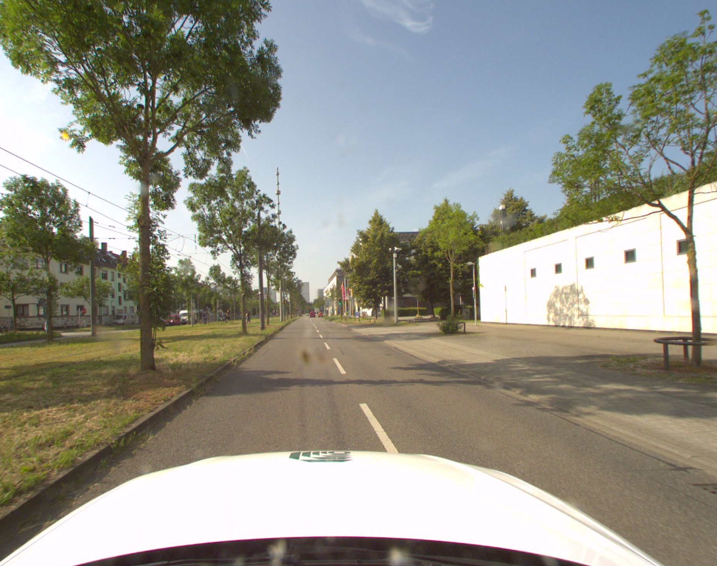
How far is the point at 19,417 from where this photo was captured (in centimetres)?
438

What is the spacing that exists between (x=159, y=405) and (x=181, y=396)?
0.74 meters

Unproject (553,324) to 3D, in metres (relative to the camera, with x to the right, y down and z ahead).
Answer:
(11.50, 2.51, 23.97)

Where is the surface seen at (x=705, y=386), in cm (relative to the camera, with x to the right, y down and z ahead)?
(582, 176, 700)

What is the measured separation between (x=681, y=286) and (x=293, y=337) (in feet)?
56.4

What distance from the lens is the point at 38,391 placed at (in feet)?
20.0

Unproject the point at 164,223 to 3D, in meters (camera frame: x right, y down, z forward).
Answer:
(-4.39, -1.32, 8.07)

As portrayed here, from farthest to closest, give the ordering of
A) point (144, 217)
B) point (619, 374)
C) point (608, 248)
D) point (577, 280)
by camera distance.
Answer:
point (577, 280)
point (608, 248)
point (619, 374)
point (144, 217)

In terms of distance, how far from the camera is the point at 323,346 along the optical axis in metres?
15.7

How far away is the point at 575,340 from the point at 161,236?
14967mm

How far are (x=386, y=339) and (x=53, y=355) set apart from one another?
14.3 meters

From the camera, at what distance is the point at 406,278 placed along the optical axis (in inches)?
1535

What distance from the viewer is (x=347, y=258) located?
39743 millimetres

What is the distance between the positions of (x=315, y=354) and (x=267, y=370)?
12.2 feet

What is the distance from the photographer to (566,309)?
899 inches

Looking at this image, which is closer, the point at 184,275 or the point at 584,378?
the point at 584,378

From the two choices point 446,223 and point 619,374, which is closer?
point 619,374

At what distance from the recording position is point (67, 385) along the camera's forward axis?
651cm

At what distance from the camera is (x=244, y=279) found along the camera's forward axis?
67.3ft

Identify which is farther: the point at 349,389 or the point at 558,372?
the point at 558,372

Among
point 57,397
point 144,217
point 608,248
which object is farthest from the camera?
point 608,248

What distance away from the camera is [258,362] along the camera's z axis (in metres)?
10.8

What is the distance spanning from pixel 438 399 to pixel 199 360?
21.9 ft
